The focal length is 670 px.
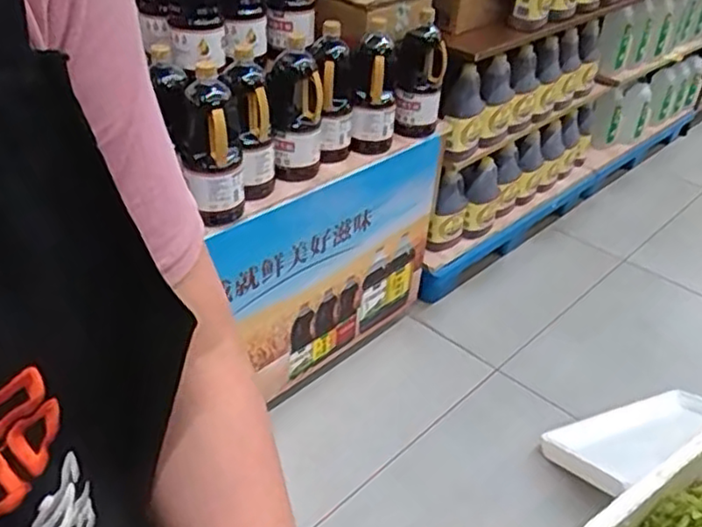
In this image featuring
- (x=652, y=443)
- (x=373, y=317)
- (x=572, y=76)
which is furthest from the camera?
(x=572, y=76)

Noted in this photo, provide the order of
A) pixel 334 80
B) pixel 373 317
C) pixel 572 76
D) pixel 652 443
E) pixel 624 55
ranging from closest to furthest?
pixel 334 80, pixel 652 443, pixel 373 317, pixel 572 76, pixel 624 55

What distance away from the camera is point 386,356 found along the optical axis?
1.883m

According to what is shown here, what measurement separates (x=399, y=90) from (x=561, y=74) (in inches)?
29.63

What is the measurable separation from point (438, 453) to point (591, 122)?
57.56 inches

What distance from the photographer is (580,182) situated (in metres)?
2.489

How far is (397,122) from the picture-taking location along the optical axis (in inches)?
61.35

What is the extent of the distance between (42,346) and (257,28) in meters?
1.241

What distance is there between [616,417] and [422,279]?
0.630 meters

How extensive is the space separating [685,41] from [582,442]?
5.884 ft

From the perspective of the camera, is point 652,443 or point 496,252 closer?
point 652,443

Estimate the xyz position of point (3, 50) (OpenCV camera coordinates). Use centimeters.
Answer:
(-10.7, -6.6, 20.6)

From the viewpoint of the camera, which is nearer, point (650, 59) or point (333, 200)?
point (333, 200)

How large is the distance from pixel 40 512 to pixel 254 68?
105.4 cm

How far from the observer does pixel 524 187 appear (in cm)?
219.2

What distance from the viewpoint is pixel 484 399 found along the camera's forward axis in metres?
1.738

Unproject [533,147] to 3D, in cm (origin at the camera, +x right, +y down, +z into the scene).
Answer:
(58.9, -37.4, 216.1)

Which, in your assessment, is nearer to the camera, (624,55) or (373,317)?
(373,317)

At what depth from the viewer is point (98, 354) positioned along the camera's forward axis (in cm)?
25.8

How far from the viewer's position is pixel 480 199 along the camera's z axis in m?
2.042

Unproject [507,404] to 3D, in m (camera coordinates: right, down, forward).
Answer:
(0.396, 0.356, 1.695)

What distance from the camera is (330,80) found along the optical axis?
135.1cm

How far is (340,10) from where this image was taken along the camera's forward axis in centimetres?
143.3
